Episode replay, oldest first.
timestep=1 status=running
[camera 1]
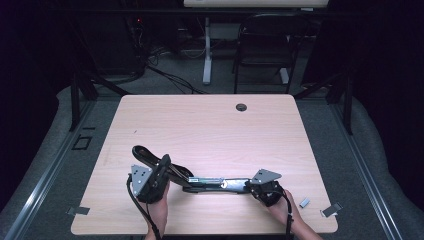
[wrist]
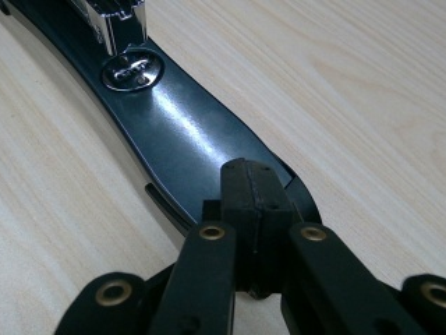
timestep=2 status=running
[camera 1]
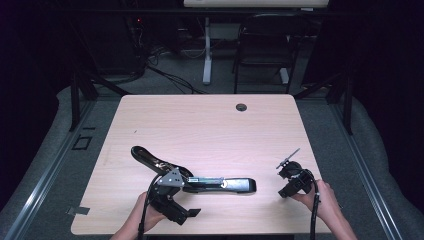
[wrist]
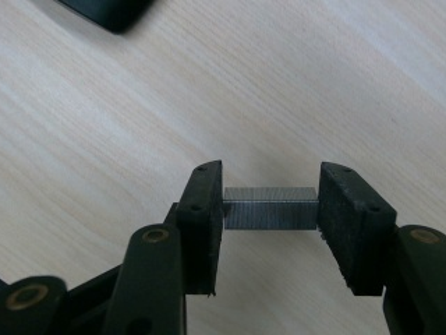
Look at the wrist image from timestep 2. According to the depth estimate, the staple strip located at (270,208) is 9 centimetres from the camera.
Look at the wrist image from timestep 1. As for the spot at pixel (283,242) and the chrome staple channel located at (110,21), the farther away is the chrome staple channel located at (110,21).
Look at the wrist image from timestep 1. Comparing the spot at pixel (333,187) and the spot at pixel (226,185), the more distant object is the spot at pixel (333,187).
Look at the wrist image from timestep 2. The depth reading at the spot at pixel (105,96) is 14 centimetres.
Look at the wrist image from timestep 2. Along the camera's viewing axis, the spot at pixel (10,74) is 14 centimetres out.
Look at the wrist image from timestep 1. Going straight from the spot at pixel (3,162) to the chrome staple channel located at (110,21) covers 7 centimetres.
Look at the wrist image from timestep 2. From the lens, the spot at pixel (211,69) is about 13 centimetres away.
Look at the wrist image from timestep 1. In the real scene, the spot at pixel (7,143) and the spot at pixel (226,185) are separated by 10 centimetres, point to point.
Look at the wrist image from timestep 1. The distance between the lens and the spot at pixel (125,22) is 11 centimetres.
